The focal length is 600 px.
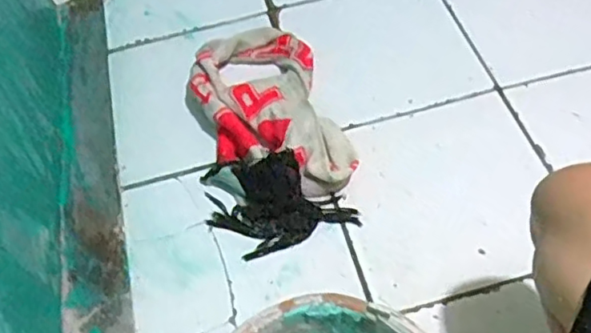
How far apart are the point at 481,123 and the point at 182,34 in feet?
1.80

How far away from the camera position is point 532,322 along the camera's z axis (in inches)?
28.44

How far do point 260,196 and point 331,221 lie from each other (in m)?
0.10

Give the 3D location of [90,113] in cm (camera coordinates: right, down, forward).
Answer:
(-33.9, -8.8, 99.8)

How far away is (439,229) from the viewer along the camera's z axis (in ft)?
2.66

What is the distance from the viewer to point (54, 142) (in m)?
0.92

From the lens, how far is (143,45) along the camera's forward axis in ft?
3.52

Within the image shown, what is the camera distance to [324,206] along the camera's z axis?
83.9 cm

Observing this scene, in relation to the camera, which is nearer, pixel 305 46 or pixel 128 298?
pixel 128 298

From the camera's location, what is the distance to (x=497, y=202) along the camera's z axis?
81.6 cm

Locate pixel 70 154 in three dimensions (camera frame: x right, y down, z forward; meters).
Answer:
(-0.352, -0.019, 0.941)

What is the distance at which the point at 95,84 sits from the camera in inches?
40.98

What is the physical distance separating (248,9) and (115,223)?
0.48 m

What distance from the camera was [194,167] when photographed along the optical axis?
0.92 m

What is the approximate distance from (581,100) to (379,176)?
32.9cm

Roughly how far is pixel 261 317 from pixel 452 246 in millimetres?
323

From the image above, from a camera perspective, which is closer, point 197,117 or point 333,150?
point 333,150

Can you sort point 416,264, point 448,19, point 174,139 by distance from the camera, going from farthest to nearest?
1. point 448,19
2. point 174,139
3. point 416,264

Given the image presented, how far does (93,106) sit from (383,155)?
493 millimetres

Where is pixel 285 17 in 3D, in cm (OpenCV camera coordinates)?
(-1.8, -27.2, 109.9)

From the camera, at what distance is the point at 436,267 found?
0.78 metres

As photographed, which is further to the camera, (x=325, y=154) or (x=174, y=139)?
(x=174, y=139)

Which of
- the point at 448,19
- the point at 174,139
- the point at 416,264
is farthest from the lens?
the point at 448,19
